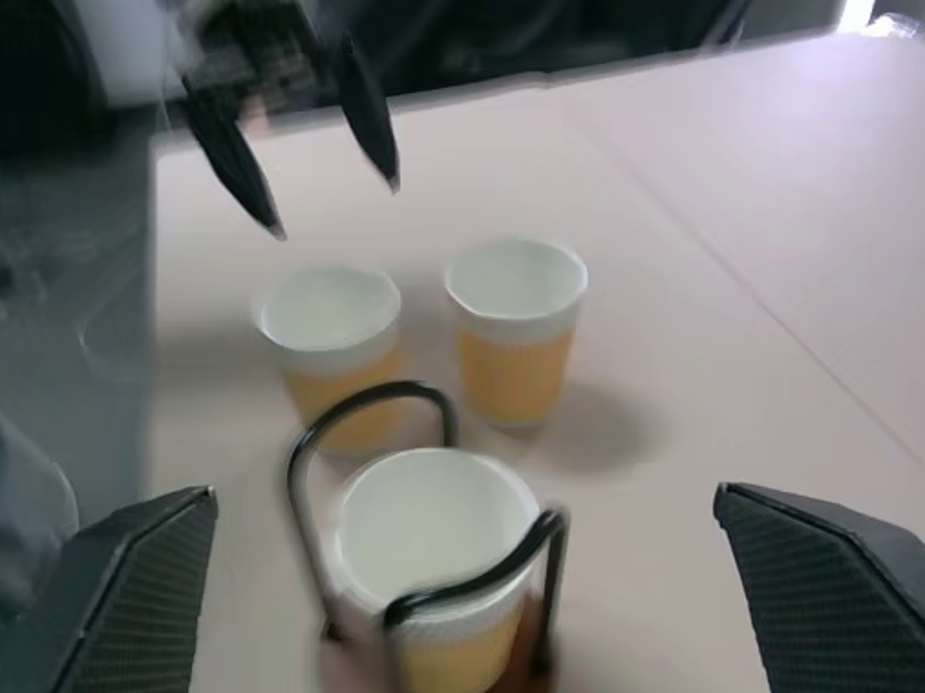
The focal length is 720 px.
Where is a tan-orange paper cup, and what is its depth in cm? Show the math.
Position in the image: (516, 287)
Opposite edges: (517, 238), (517, 425)
Apparent size = 425 - 238 = 187 px
Actual size ≈ 10.0 cm
Distance = focal length * actual size / apparent size = 720 * 10.0 / 187 = 38.5 cm
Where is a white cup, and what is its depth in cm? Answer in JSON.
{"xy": [426, 516], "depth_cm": 24.4}
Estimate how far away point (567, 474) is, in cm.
37.6
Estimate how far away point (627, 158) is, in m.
0.604
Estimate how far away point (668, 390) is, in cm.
41.1
